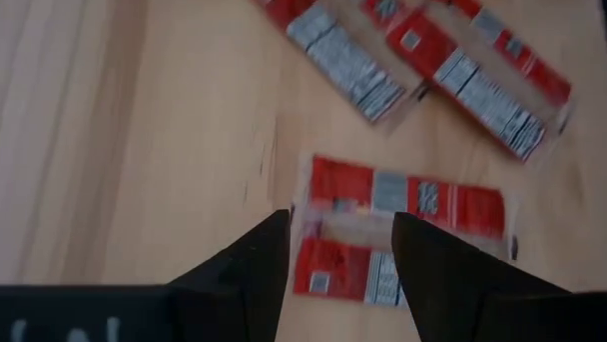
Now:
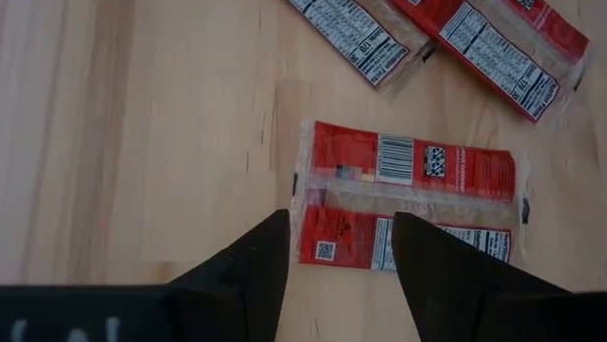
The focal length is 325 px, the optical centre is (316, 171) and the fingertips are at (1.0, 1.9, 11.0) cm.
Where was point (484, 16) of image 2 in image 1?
[475, 61]
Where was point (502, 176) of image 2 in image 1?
[492, 213]
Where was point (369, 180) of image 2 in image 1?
[364, 214]
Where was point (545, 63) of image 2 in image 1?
[532, 107]
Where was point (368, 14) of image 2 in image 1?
[367, 54]
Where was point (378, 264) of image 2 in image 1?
[371, 297]
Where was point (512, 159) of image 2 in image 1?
[501, 197]
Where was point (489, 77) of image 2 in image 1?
[481, 118]
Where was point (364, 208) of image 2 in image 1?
[359, 241]
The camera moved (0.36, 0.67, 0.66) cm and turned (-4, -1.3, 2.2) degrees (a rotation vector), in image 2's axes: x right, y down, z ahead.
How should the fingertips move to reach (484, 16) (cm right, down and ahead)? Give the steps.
Match in image 1: (475, 61)
Lens distortion: small, but there's too little parallax to triangulate reliably
Depth by eye ≈ 26.3 cm
Right of the camera ≈ 13.8 cm
Down from the camera ≈ -12.7 cm
Offset = (right, down, depth) - fingertips = (13.8, -12.7, 26.3) - (1.0, 1.9, 11.0) = (12.8, -14.6, 15.3) cm
Would closing now pinch that exact spot? no
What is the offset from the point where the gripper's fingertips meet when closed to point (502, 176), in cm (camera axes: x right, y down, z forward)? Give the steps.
Match in image 1: (492, 213)
Lens distortion: small
Without the rotation = (492, 213) rotated by (4, 1.3, -2.2) degrees = (502, 184)
Disparity in y = 184 - 176 = 8 px, too small to triangulate
Depth by eye ≈ 25.1 cm
Right of the camera = (x - centre x) · depth / focal length = (502 - 316) · 25.1 / 325 = 14.4 cm
Down from the camera = (y - centre y) · depth / focal length = (176 - 171) · 25.1 / 325 = 0.4 cm
Offset = (right, down, depth) - fingertips = (14.4, 0.4, 25.1) - (1.0, 1.9, 11.0) = (13.4, -1.5, 14.1) cm
Would closing now pinch that exact spot? no
